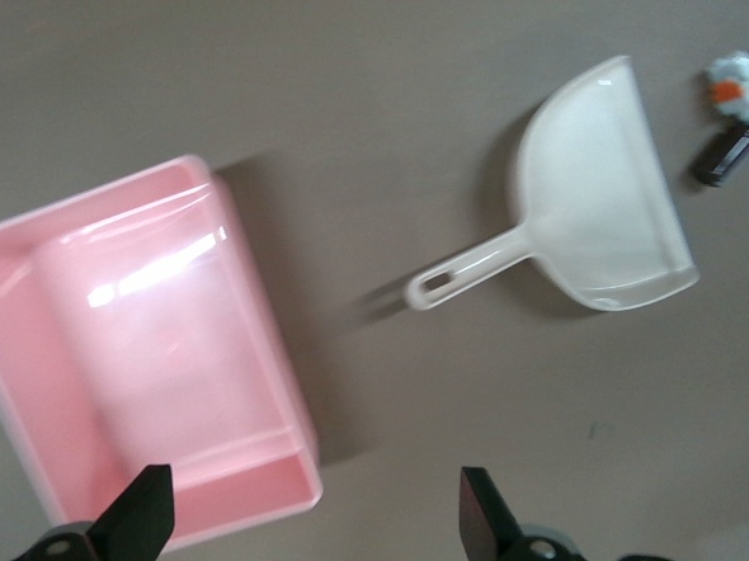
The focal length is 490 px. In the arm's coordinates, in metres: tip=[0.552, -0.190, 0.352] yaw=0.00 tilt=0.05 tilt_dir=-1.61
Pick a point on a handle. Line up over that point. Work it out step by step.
Handle: at (446, 279)
Spot straight below the gripper: (337, 321)
Error right in the picture: about 0.113 m
Error up in the picture: about 0.042 m
Picture right, in the arm's axes = (cos(yaw), sin(yaw)) = (cos(0.00), sin(0.00)) = (1.000, 0.000)
Picture up, in the arm's axes = (-sin(yaw), cos(yaw)) = (0.000, 1.000)
Move = error right * picture right + error up * picture up = 0.113 * (1.000, 0.000) + 0.042 * (0.000, 1.000) = (0.113, 0.042) m
Target = tip + move = (0.552, -0.190) + (0.113, 0.042) = (0.665, -0.148) m
Distance to move = sqrt(0.113^2 + 0.042^2) = 0.121 m
Lined up before the move (within 0.02 m)? 0.121 >= 0.02, so no
